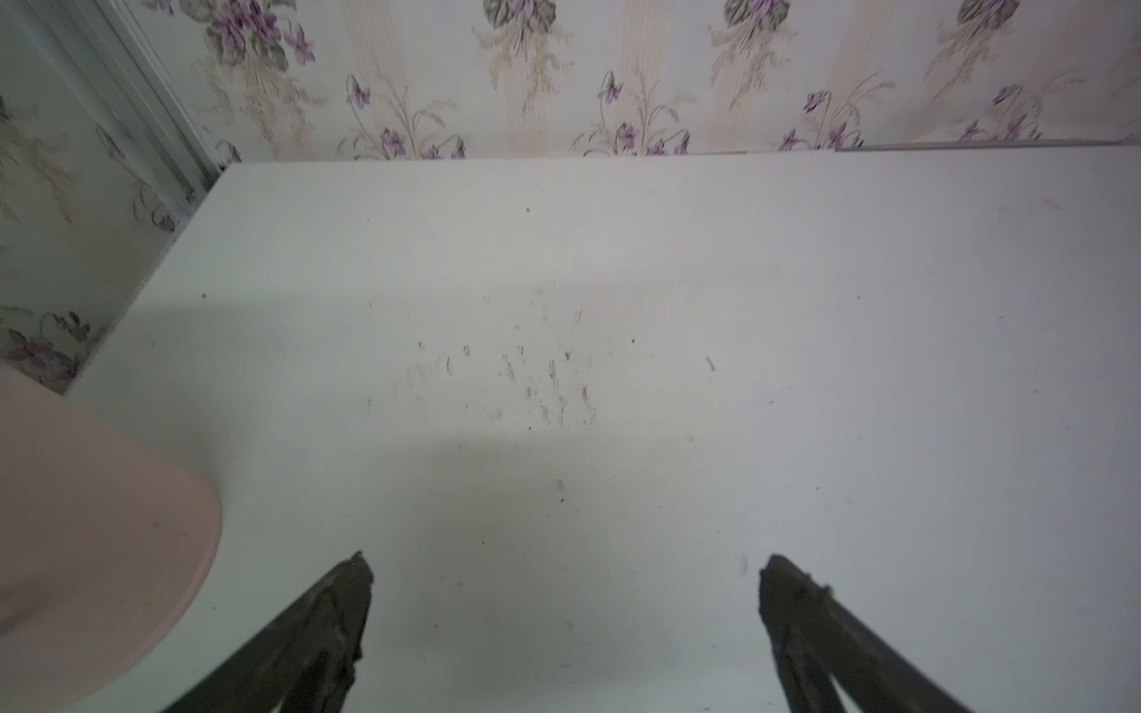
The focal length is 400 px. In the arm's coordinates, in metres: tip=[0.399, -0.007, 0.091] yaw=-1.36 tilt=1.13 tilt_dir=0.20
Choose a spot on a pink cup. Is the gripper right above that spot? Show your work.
Pink cup: pixel (93, 555)
Where the gripper would land: (560, 625)
Gap right in the picture ~ -0.151 m
Gap up in the picture ~ 0.012 m
Picture right, in the arm's axes = (cos(yaw), sin(yaw)) = (cos(-1.36), sin(-1.36)) = (0.209, -0.978)
Picture up, in the arm's axes = (-sin(yaw), cos(yaw)) = (0.978, 0.209)
Move = gap right * picture right + gap up * picture up = -0.151 * (0.209, -0.978) + 0.012 * (0.978, 0.209) = (-0.020, 0.150) m
Target = tip + move = (0.399, -0.007) + (-0.020, 0.150) = (0.379, 0.143) m
Distance to move = sqrt((-0.020)**2 + 0.150**2) = 0.151 m
Lined up (within 0.02 m)? 0.151 >= 0.02, so no
